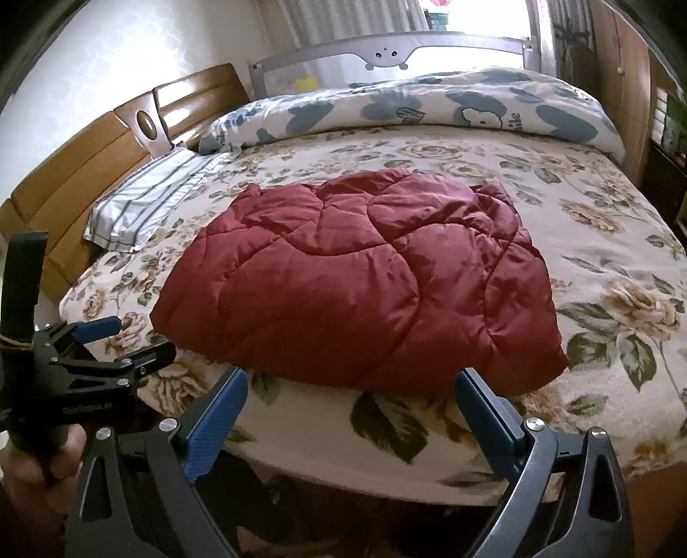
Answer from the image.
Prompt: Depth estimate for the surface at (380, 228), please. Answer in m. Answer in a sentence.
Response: The distance between the lens and the surface at (380, 228) is 0.261 metres.

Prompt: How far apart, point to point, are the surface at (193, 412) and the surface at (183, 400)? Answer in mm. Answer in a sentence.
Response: A straight line from the surface at (193, 412) to the surface at (183, 400) would be 288 millimetres long.

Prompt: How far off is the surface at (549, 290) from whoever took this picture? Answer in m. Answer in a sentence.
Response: The surface at (549, 290) lies at roughly 0.190 metres from the camera.

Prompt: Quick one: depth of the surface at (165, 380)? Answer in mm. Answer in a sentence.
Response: The surface at (165, 380) appears at a camera distance of 301 millimetres.

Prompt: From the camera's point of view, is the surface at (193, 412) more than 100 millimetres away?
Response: Nope

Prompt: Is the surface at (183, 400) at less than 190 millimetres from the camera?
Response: Nope

